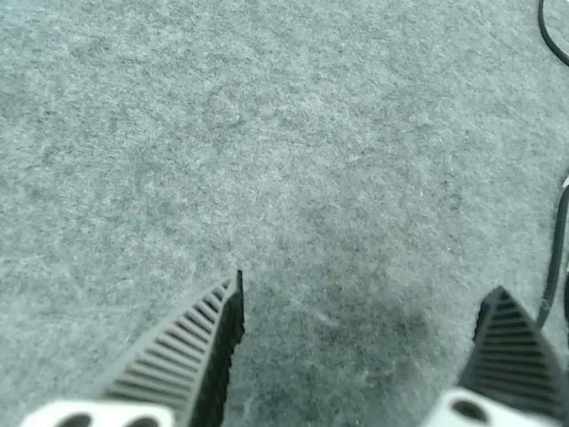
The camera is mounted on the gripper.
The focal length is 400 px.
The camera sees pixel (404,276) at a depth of 188 mm.
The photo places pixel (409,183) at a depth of 209 mm.
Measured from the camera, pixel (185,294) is 157 mm away.
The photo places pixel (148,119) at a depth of 180 mm.
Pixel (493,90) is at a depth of 258 mm.
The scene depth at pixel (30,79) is 172 mm.
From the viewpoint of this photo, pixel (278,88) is 207 mm away.
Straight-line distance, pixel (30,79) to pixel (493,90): 259 mm.
